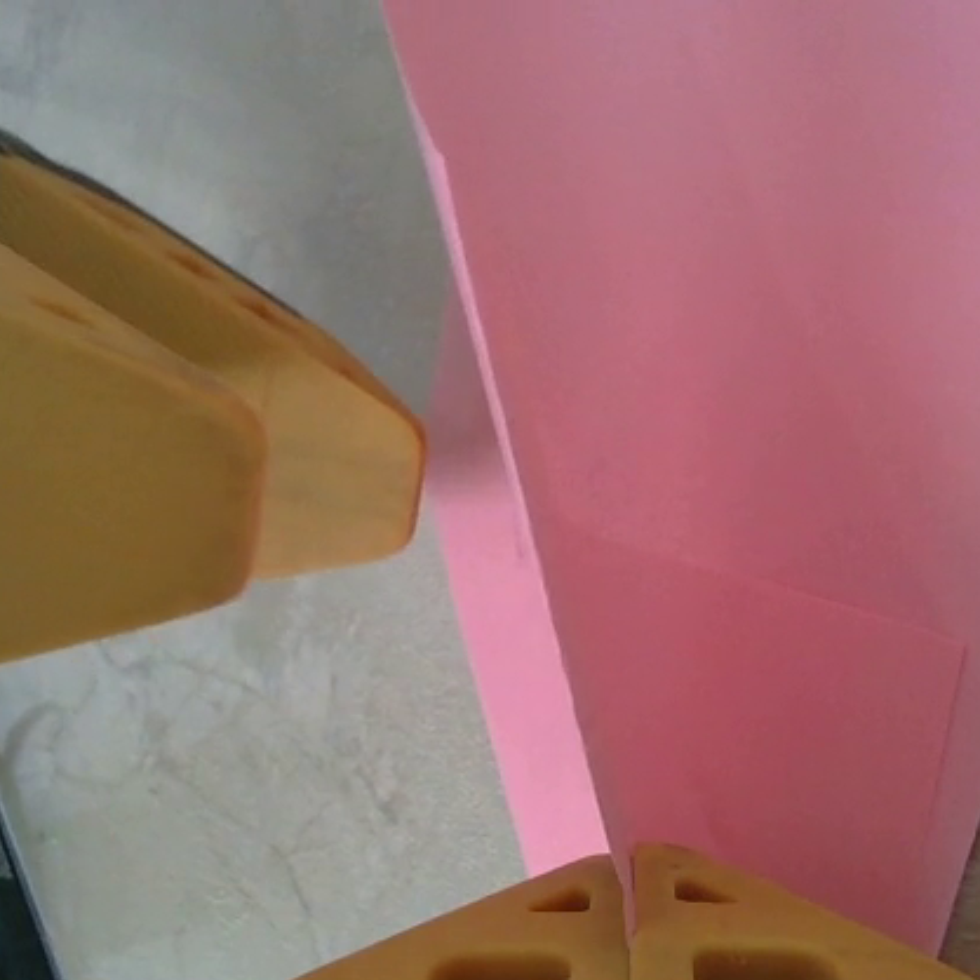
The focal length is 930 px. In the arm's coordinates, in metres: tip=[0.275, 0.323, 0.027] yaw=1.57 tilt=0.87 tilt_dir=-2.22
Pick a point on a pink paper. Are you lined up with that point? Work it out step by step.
Pink paper: at (802, 264)
Going straight down, the gripper lands at: (713, 864)
Error right in the image ≈ 0.009 m
Error up in the image ≈ 0.066 m
Image right, in the arm's axes = (cos(yaw), sin(yaw)) = (cos(1.57), sin(1.57)) = (0.001, 1.000)
Image up, in the arm's axes = (-sin(yaw), cos(yaw)) = (-1.000, 0.001)
Move = error right × image right + error up × image up = 0.009 × (0.001, 1.000) + 0.066 × (-1.000, 0.001) = (-0.066, 0.009) m
New position = tip + move = (0.275, 0.323) + (-0.066, 0.009) = (0.209, 0.332) m
Distance to move = √((-0.066)² + 0.009²) = 0.067 m
Lined up (within 0.02 m)? 0.067 ≥ 0.02, so no
